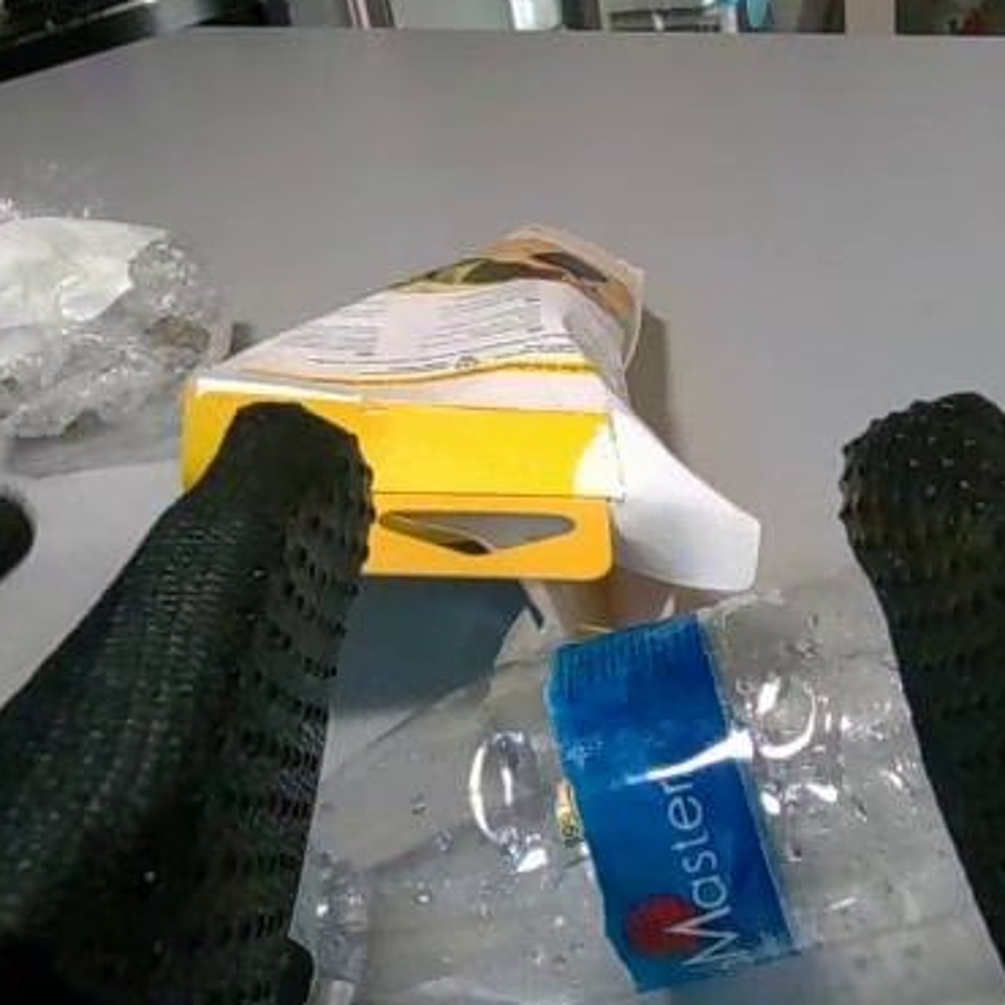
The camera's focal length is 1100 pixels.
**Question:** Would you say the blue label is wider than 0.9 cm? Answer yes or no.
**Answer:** Yes

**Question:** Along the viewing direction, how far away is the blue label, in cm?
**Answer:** 14.5 cm

